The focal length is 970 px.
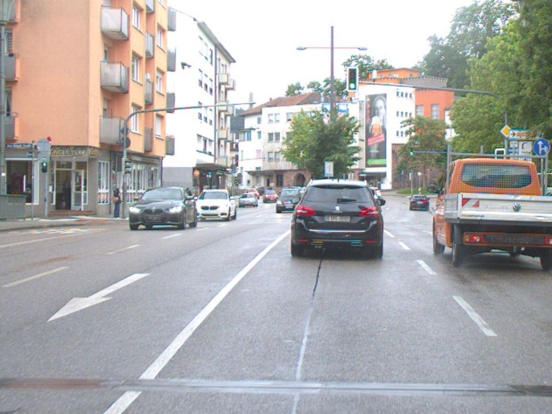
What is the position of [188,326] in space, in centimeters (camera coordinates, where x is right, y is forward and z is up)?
(-85, 963, -111)

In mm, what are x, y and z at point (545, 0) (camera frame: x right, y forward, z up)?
(10413, 36578, 7627)

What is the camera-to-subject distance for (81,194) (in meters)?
53.7

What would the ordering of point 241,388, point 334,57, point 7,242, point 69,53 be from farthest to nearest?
point 334,57, point 69,53, point 7,242, point 241,388

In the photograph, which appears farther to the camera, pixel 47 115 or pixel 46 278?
pixel 47 115

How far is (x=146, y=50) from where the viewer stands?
61.0m

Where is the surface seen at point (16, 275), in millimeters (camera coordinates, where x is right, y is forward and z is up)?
(-3707, 14324, -930)

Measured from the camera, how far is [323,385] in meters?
7.10

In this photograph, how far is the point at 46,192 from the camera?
51.9 metres

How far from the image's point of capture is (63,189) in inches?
2356

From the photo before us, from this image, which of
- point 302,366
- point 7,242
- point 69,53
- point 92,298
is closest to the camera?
point 302,366

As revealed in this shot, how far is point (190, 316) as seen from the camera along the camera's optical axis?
1018cm

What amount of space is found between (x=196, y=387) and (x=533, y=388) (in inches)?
97.8

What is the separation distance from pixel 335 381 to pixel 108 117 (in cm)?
4803

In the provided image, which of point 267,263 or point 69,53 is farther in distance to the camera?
point 69,53

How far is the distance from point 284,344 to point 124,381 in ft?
6.22

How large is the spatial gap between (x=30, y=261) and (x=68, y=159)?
37.9 m

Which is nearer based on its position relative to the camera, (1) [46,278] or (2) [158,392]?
(2) [158,392]

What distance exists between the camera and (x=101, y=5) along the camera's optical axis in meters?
53.6

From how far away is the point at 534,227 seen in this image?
57.0 ft

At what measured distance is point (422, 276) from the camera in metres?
14.1

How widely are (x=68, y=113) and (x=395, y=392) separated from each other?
46.7 meters

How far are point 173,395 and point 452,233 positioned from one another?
1162cm
